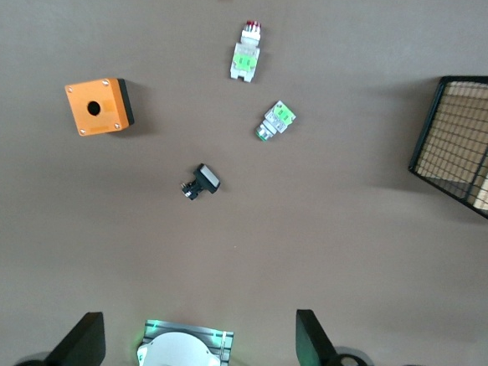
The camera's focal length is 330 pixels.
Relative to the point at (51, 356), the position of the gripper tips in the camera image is higher.
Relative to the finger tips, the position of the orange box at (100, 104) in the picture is higher.
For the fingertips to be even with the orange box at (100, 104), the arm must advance 34.3cm.
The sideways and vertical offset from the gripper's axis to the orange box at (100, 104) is 17.7cm left and 17.1cm up.
